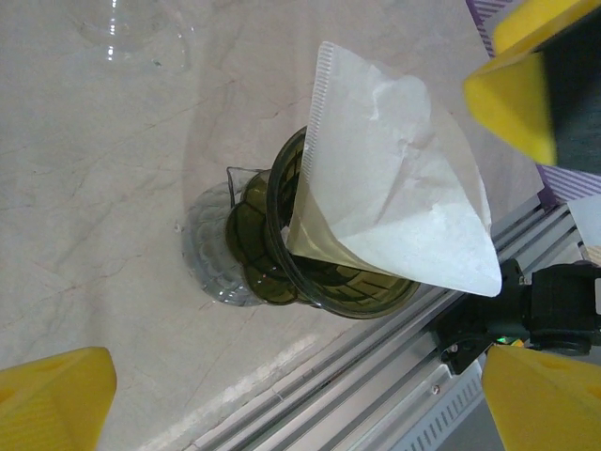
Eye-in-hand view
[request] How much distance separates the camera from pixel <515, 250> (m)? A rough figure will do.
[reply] 0.55 meters.
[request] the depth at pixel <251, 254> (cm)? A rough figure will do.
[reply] 23 centimeters.
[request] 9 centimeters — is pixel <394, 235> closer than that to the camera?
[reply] Nope.
